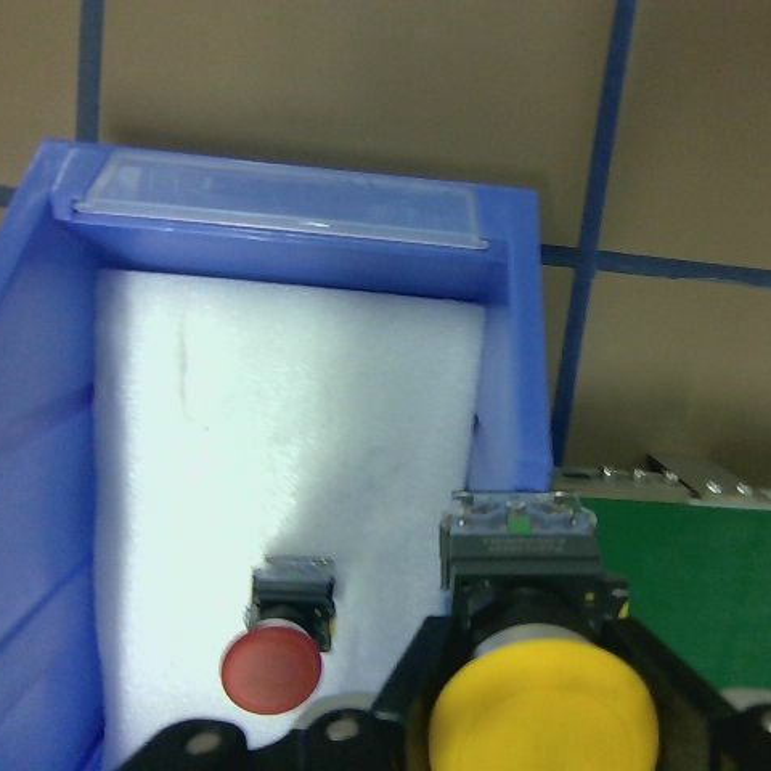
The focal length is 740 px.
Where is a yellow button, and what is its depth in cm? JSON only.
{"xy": [542, 705], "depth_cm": 12.1}
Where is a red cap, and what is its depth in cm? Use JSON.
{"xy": [270, 667], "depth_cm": 28.4}
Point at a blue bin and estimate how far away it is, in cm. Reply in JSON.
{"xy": [97, 208], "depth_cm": 28.7}
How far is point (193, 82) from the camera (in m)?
0.347
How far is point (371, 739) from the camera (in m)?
0.111
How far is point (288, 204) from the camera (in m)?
0.304
